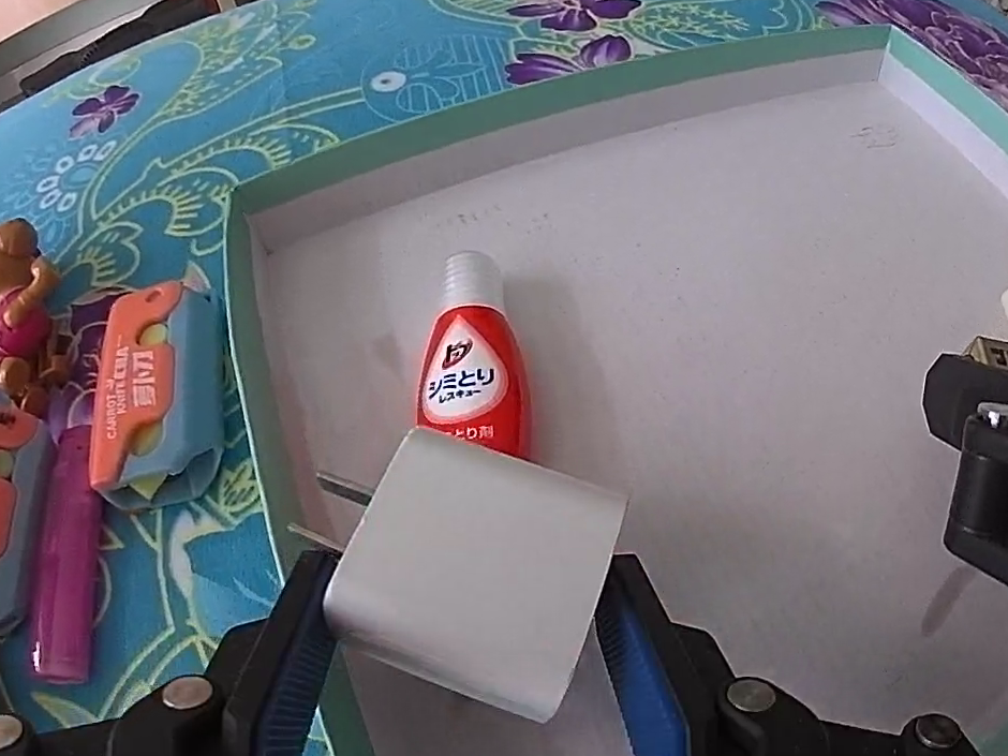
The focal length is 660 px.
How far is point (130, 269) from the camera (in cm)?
22.7
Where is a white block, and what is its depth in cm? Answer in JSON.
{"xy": [470, 575], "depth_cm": 10.6}
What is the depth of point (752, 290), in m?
0.182
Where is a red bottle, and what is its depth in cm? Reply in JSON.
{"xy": [470, 376], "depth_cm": 15.4}
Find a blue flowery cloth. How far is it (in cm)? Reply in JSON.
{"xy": [124, 163], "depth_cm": 25.7}
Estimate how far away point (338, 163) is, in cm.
20.1
